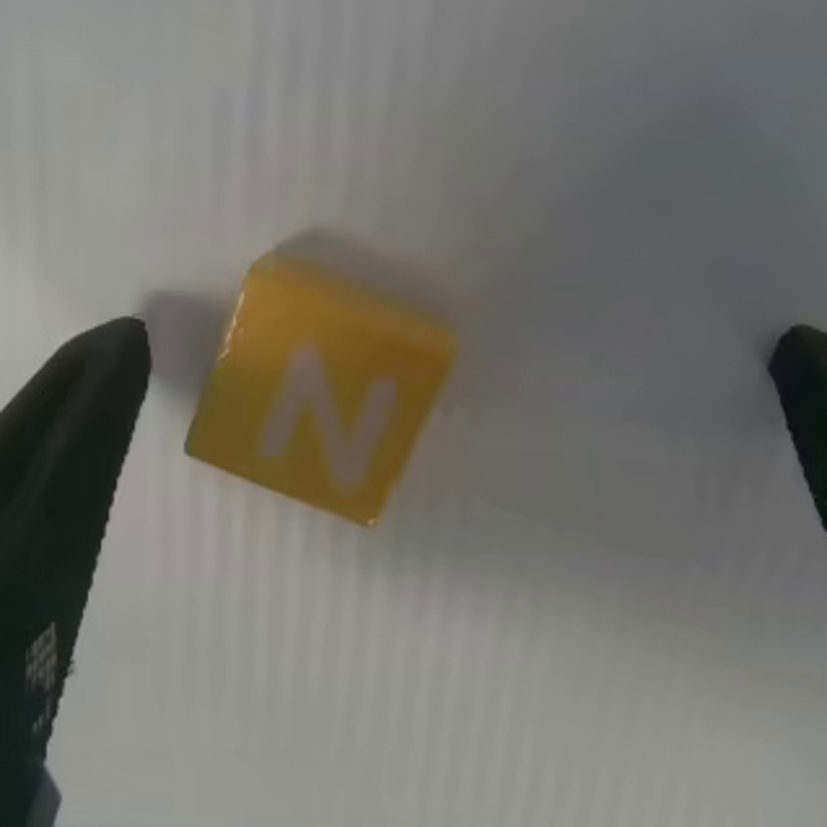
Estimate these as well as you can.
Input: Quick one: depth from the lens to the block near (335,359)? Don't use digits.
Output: Eleven centimetres
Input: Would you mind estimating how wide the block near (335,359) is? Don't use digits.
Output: Three centimetres
